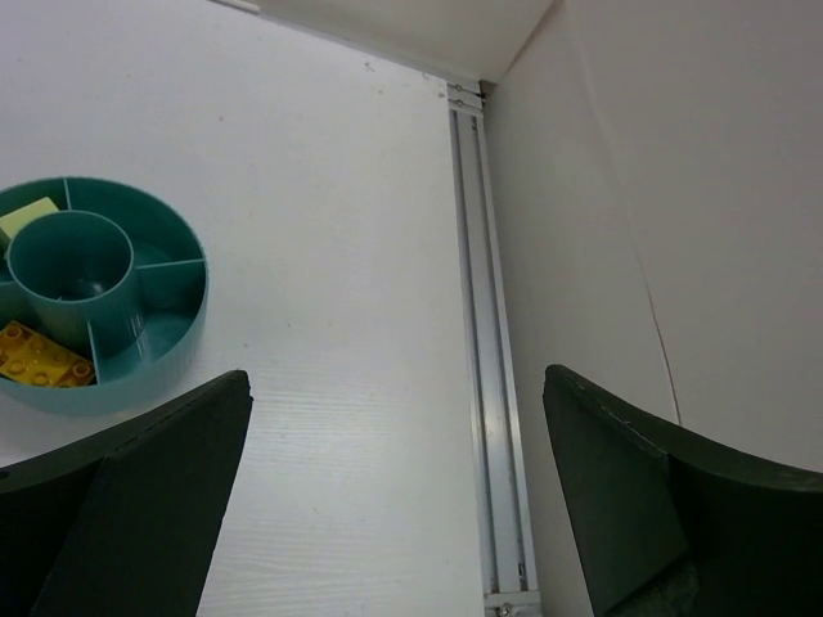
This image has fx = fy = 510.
Q: Does the round teal bowl located at (104, 275) come before or after the image centre in a right-to-left scan?
[A] after [B] before
A: A
Q: Would you be wrong to say the round teal bowl located at (104, 275) is in neither the centre nor the left of the picture?
[A] yes [B] no
A: A
